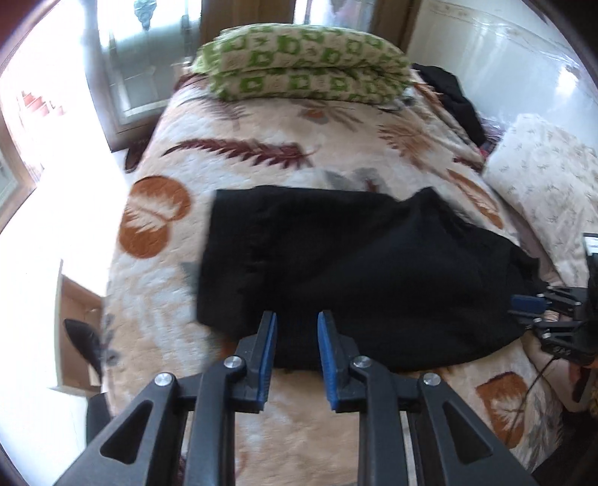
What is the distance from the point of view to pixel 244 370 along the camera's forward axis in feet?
0.232

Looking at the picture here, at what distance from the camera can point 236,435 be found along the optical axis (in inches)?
4.98

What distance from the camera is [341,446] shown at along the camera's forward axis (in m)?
0.128

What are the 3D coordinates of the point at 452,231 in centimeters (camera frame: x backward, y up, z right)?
(-26.3, 1.9, 20.7)

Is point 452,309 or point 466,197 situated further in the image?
point 466,197

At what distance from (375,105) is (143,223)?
1.794 feet

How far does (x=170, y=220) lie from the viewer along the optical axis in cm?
22.5

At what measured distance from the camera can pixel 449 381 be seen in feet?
0.558

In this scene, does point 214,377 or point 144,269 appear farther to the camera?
point 144,269

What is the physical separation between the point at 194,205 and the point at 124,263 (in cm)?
10.3

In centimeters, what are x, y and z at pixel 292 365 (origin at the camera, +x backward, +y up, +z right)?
(-15.5, -9.1, -0.5)

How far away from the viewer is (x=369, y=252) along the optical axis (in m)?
0.212

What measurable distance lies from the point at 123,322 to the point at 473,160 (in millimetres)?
696

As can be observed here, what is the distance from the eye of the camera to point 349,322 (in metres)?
0.176

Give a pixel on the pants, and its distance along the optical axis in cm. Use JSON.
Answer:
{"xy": [356, 270], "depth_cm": 19.7}

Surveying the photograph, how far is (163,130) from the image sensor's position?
1.119 ft

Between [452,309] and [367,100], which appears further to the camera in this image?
[367,100]

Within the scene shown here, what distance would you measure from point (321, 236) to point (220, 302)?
0.105m

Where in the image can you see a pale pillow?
(543, 186)
